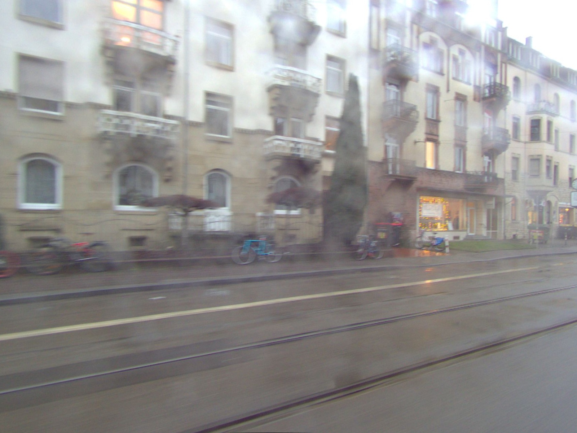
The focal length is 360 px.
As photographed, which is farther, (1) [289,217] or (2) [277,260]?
(1) [289,217]

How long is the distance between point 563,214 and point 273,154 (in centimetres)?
3655

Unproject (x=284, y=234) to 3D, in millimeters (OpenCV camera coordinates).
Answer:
(-180, 747, 15585)

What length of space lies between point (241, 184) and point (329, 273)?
30.3ft

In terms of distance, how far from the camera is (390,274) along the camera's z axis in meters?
10.4

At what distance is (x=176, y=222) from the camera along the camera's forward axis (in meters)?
15.1

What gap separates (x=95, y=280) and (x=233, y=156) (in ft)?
33.9

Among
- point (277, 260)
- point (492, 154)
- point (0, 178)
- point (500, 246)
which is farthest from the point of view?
point (492, 154)

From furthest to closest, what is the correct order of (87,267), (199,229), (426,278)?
(199,229) → (426,278) → (87,267)

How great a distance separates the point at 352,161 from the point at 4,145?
13356mm

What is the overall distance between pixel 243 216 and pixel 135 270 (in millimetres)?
9204

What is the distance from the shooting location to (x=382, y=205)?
933 inches

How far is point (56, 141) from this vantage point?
13694 mm

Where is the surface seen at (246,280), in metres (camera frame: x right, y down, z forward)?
(-1.07, 1.56, 8.97)

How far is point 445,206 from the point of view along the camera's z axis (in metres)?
32.8

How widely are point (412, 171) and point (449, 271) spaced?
49.8 feet

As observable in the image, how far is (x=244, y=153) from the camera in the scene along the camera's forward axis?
1823cm

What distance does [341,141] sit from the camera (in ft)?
49.2

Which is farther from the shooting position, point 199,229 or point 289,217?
point 289,217

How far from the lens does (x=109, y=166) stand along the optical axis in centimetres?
1441

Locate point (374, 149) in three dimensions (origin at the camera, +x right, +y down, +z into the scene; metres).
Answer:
(5.59, -4.18, 23.37)

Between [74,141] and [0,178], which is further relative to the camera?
[74,141]

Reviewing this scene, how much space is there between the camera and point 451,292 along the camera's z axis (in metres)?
7.74
